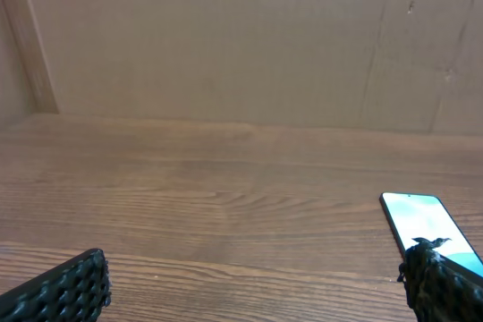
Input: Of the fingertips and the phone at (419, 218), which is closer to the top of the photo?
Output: The phone at (419, 218) is nearer the top of the photo than the fingertips.
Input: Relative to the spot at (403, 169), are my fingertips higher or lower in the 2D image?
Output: The fingertips are lower in the 2D image.
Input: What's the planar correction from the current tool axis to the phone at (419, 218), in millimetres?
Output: It's 211 millimetres to the right and 147 millimetres down in the gripper's frame.
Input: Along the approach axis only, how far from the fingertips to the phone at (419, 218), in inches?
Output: 9 inches ahead.
